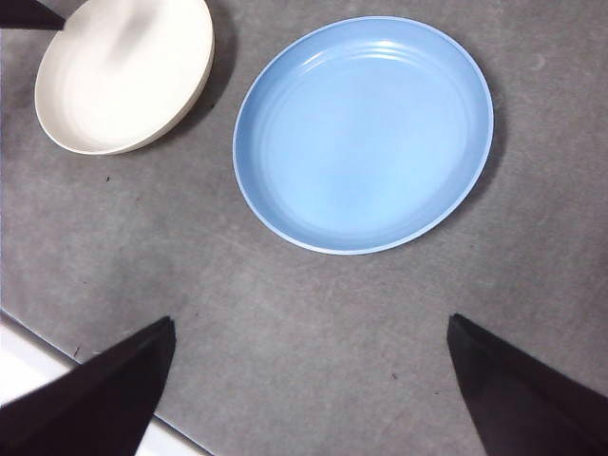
Next: the white plate @ column 123, row 71 or the blue plate @ column 363, row 133, which is closer to the camera? Answer: The blue plate
how about the point at column 346, row 235, is it farther than 600 millimetres from the camera Answer: No
Depth to the point at column 69, row 332, please. A rough figure will do. Say it as you would aloud. Answer: Three hundred seventy-five millimetres
Please report how much more distance separates the camera from the point at column 365, row 79 than from the point at column 142, row 338. A rough figure will do. Say it as you would aloud. Answer: Two hundred fifty-six millimetres
